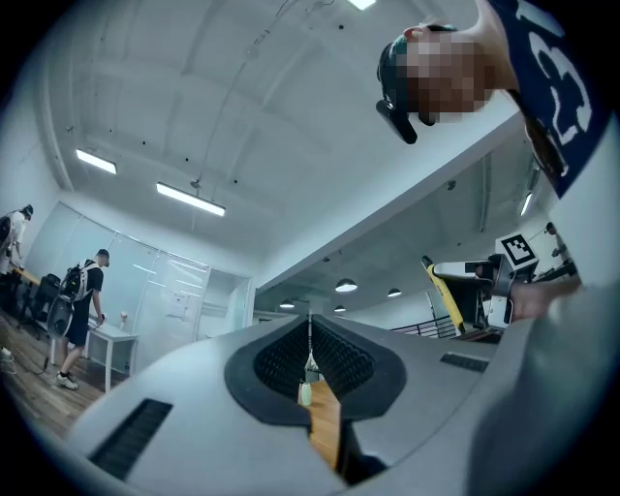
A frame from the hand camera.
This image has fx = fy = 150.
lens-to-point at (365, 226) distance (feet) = 4.9
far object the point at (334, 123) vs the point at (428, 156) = point at (334, 123)
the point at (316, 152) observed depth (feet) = 7.6
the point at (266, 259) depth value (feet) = 10.8
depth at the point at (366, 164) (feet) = 5.4
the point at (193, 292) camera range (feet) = 7.7
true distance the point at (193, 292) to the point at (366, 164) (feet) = 11.9
